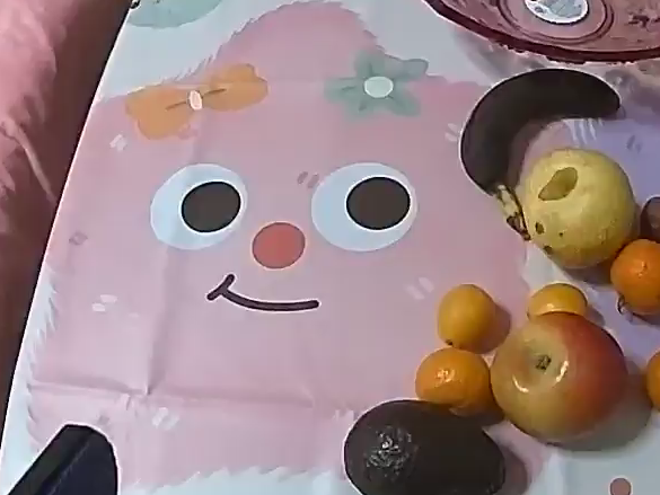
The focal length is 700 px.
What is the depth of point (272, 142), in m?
0.481
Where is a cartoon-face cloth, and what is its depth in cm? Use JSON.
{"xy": [223, 263], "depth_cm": 43.1}
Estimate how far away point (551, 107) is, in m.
0.473
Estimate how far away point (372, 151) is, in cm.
47.5
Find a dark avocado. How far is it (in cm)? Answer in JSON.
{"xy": [423, 457], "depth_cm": 32.1}
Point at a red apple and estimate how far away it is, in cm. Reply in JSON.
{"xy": [559, 378], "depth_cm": 33.0}
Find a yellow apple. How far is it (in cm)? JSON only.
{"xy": [579, 206], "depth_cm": 37.8}
